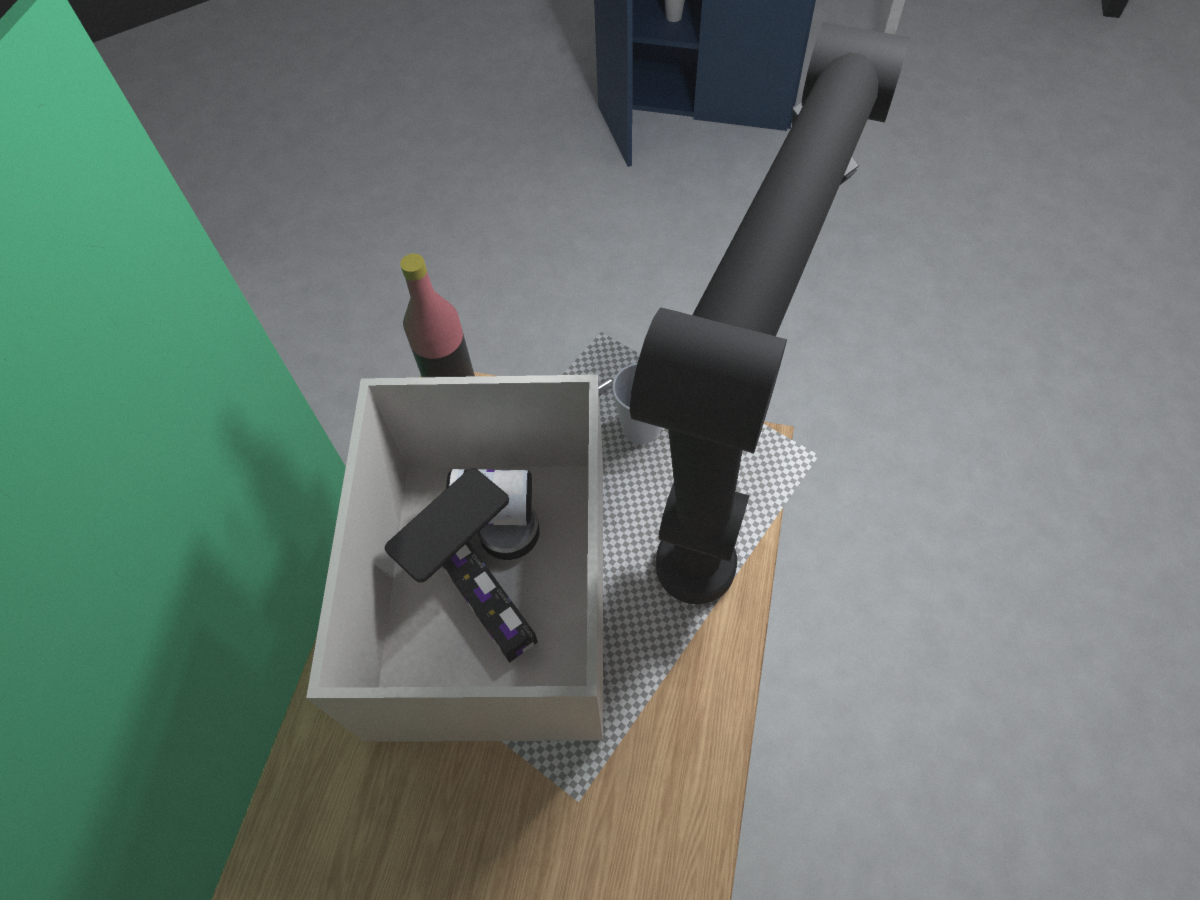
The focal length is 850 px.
(1) I need to know which is nearer the camera, the phone at (446, 525) or the point at (1099, 519).
Solution: The phone at (446, 525)
(2) Between the bottle at (433, 326) and the point at (1015, 255), which is further from where the shot was taken?
Solution: The point at (1015, 255)
(3) Is the point at (208, 846) nearer to the point the photo was taken from than the box at (490, 603)?
Solution: Nope
(4) Is the point at (486, 527) nearer than 2 metres to the camera or not?
Solution: Yep
(5) distance from camera to the point at (456, 170)? Give it in m.
Solution: Roughly 2.57 metres
(6) For the point at (892, 62) and the point at (807, 347), which is farther from the camera?
Solution: The point at (807, 347)
(7) Kindly provide the distance between the point at (486, 527) and the box at (490, 603). Give it in m.
Solution: Roughly 0.11 metres
(8) what is distance between the point at (456, 170) and the phone at (446, 525)
Give it in m.
Solution: Roughly 1.78 metres
